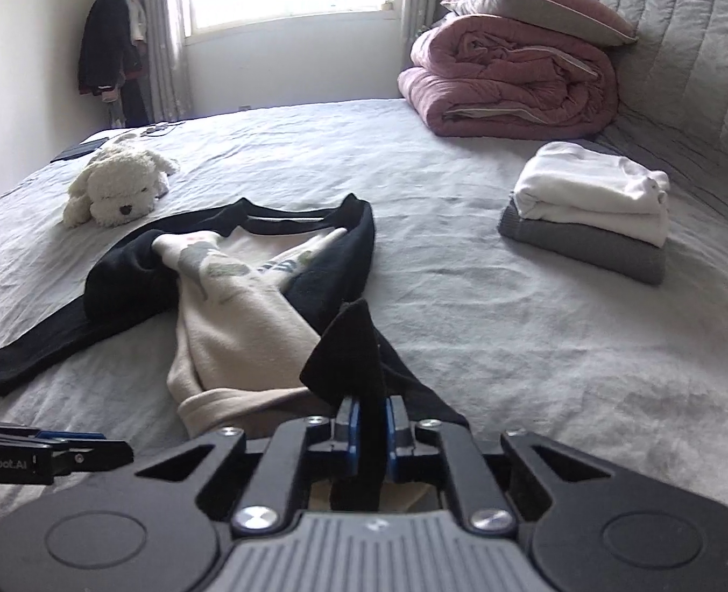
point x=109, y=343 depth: 0.312 m
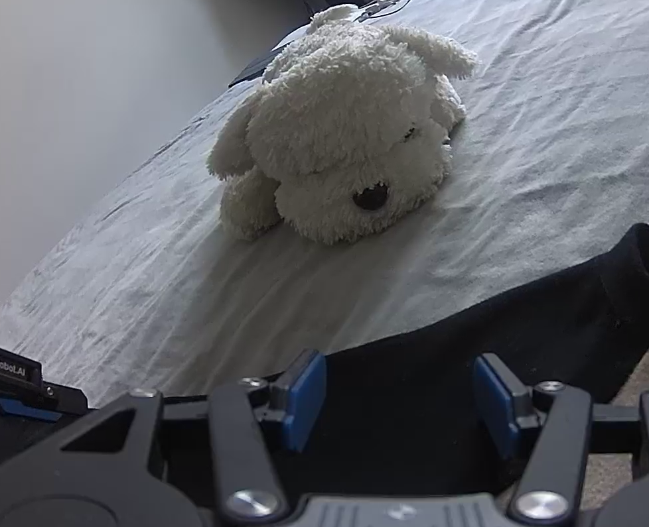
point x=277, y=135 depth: 0.284 m
